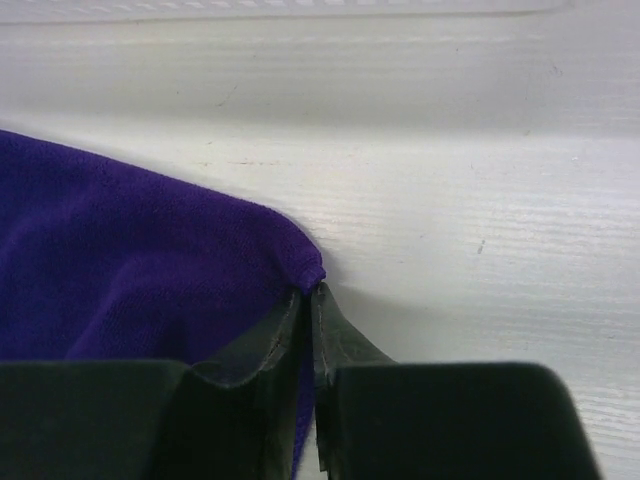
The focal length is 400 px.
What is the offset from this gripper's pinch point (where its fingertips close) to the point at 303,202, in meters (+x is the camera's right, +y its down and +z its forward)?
(-0.002, -0.035, 0.003)

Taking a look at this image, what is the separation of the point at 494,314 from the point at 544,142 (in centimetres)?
6.1

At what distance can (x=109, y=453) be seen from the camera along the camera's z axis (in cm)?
3.0

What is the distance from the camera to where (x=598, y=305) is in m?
0.129

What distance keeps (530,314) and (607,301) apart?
2.4 cm

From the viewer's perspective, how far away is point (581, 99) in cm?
13.2

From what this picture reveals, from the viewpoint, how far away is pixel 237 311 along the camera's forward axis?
15.1cm

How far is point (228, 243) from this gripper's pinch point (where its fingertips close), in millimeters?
36

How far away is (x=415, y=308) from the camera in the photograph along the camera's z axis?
0.465ft

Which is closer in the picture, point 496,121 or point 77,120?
point 496,121

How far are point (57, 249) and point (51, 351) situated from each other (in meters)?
0.046

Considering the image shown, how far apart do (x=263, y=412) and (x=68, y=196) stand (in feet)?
0.483

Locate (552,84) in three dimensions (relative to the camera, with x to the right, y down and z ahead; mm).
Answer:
(79, -54, 134)

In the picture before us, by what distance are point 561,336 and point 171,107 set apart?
0.172m

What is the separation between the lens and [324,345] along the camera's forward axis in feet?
0.295

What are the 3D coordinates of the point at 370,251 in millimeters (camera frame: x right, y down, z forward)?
(18, 3, 146)

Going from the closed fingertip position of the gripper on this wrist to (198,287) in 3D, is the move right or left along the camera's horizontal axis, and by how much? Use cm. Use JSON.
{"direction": "left", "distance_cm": 4.2}

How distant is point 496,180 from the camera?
137mm

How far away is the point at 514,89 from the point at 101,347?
0.601 ft

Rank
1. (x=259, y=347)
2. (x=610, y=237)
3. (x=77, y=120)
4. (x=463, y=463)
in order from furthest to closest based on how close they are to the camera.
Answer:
1. (x=77, y=120)
2. (x=610, y=237)
3. (x=259, y=347)
4. (x=463, y=463)

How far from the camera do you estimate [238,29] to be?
0.159m

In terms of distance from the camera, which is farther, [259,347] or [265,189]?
[265,189]

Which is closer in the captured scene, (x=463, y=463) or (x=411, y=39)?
(x=463, y=463)

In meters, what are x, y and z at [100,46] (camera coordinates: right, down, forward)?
(-0.099, -0.088, 0.174)

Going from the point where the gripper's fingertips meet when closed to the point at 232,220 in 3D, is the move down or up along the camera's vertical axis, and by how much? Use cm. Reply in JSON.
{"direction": "up", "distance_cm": 2.8}

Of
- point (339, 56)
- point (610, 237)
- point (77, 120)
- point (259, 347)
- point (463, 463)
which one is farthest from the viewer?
point (77, 120)

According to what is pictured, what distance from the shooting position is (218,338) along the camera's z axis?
0.501 feet
